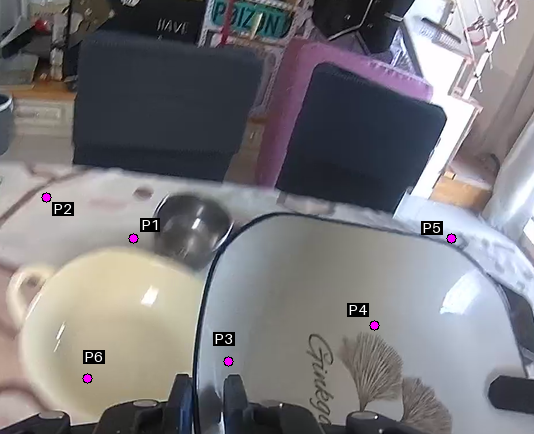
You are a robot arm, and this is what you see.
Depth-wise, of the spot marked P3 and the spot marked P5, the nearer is the spot marked P3.
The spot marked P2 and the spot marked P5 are 0.656 m apart.
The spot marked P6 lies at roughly 0.327 m from the camera.
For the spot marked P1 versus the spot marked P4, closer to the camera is the spot marked P4.
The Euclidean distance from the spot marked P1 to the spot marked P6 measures 0.193 m.
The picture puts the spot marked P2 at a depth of 0.491 m.
